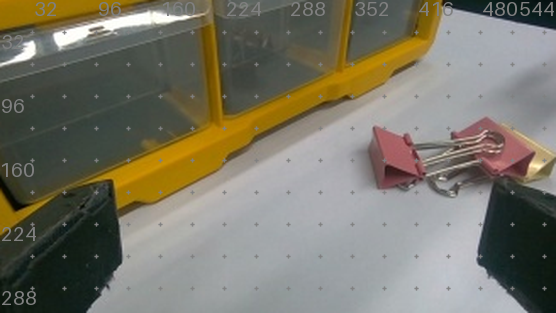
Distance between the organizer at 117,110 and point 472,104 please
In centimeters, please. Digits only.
28.0
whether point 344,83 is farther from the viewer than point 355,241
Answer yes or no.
yes
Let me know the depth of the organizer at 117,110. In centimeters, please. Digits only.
18.5
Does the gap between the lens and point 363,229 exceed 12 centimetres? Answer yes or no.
yes
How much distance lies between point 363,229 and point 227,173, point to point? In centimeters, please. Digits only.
9.2
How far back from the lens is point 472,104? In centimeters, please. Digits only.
31.8
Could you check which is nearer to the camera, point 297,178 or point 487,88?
point 297,178
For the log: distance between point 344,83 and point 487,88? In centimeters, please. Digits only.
14.2
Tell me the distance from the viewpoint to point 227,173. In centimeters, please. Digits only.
23.9
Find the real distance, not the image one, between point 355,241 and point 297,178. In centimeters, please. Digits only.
5.8
